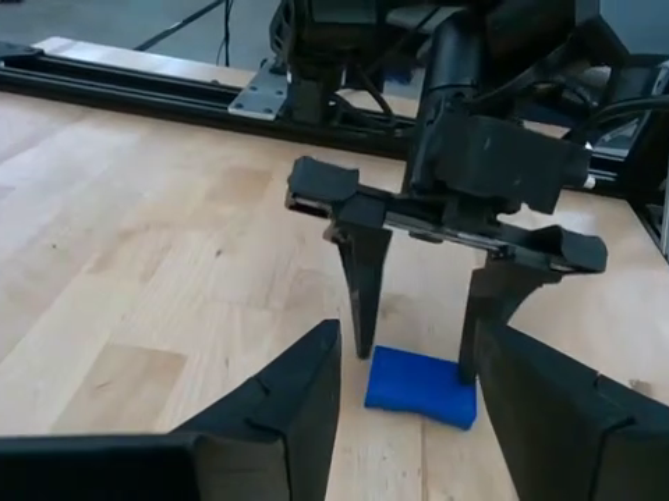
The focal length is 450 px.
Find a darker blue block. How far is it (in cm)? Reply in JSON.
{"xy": [414, 384], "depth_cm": 25.6}
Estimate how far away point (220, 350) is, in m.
0.270
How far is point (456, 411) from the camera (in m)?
0.250
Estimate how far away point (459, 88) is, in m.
0.238
